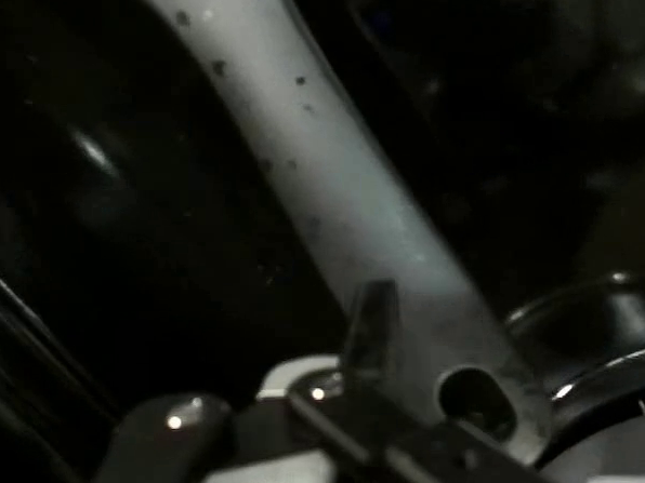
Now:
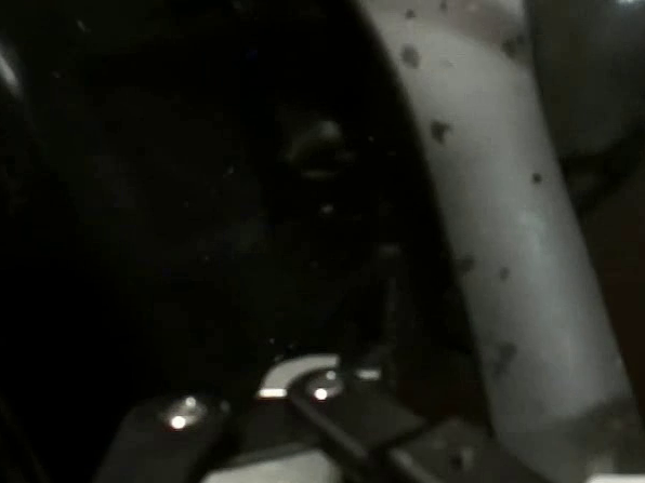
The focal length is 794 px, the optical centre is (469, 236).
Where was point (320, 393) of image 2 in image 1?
on the gripper
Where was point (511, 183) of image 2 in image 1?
[281, 92]
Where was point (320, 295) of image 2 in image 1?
[282, 222]
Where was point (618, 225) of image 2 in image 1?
[519, 94]
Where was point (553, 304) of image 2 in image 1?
[341, 179]
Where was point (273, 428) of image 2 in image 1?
on the gripper
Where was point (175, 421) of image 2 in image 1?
on the gripper
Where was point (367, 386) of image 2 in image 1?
on the gripper
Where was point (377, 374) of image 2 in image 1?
on the gripper
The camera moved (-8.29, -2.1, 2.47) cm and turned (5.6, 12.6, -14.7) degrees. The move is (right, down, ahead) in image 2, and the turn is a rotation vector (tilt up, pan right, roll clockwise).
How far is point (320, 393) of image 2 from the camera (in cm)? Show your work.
In image 1: it moves with the camera, so can't triangulate
Estimated depth ≈ 11.3 cm
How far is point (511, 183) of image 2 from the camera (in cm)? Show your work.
In image 1: (281, 92)
Lens distortion: small
With the camera's turn undone = (281, 92) rotated by (-5.6, -12.6, 14.7) degrees = (127, 94)
Parallax in x = 127 - 511 = -384 px
Pixels from centre = 127 - 469 = -342 px
Depth = (focal length × move right - pixels from centre × move ahead) / parallax = (794 × (-8.29) - (-342) × 2.47) / (-384) = (-6582.26 - (-844.74)) / (-384) = -5737.52 / (-384) = 14.9 cm
